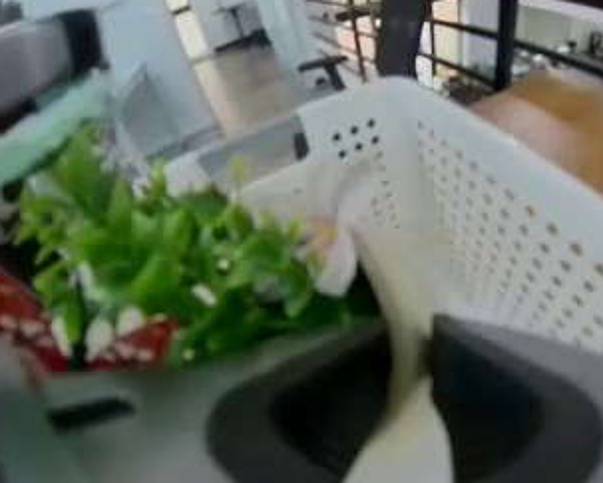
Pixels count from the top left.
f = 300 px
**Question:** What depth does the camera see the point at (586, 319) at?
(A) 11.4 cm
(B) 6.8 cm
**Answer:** (A)

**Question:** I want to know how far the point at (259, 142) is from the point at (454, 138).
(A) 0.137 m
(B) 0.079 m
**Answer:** (A)

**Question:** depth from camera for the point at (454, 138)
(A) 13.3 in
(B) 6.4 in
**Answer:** (B)

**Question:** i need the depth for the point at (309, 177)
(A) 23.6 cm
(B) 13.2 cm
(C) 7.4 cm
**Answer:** (A)

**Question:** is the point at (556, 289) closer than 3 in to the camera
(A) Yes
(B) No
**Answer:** (B)

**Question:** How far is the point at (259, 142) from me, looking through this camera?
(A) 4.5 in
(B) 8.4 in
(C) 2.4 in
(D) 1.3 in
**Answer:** (B)

